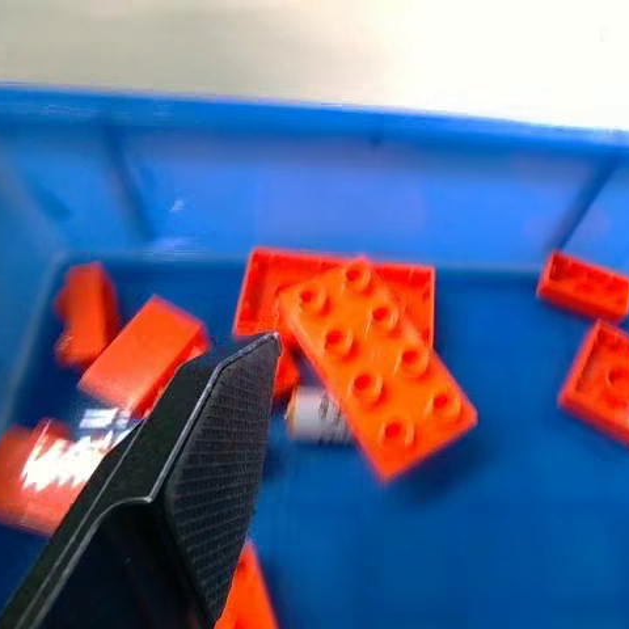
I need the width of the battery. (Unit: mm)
16mm
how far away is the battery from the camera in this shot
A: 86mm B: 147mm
B
